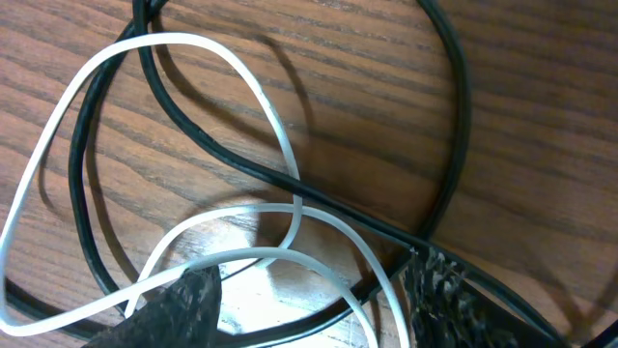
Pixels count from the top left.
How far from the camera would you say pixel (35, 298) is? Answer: The depth is 13.2 centimeters.
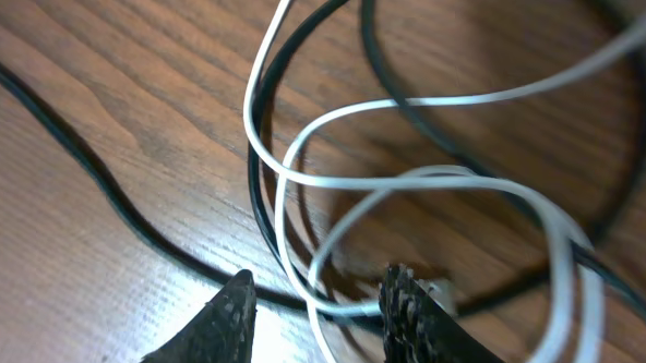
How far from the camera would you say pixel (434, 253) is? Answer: The depth is 13.9 centimeters.
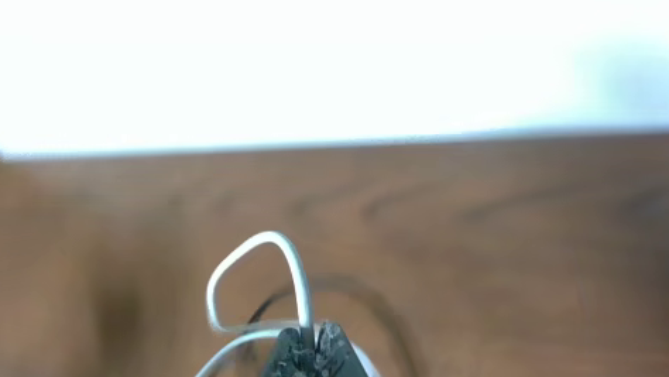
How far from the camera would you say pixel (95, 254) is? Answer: The depth is 63.5 centimeters.
